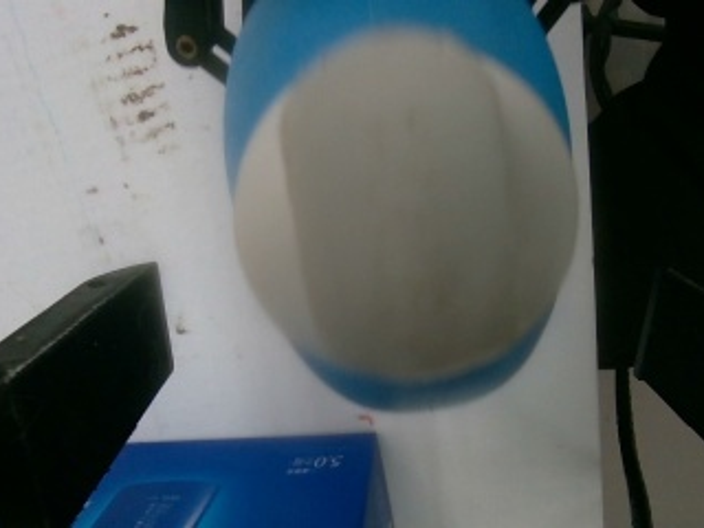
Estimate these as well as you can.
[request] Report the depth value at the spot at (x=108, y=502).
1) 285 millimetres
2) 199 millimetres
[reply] 1) 285 millimetres
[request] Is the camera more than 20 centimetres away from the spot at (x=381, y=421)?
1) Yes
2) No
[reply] 1) Yes
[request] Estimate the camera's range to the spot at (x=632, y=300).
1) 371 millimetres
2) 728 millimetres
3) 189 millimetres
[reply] 1) 371 millimetres
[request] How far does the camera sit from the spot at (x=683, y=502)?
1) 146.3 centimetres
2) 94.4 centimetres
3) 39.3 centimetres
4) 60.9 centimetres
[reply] 2) 94.4 centimetres
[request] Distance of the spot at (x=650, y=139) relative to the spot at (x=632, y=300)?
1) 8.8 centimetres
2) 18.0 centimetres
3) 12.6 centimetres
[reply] 3) 12.6 centimetres
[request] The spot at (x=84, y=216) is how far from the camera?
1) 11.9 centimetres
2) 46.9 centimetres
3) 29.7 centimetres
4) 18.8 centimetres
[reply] 3) 29.7 centimetres
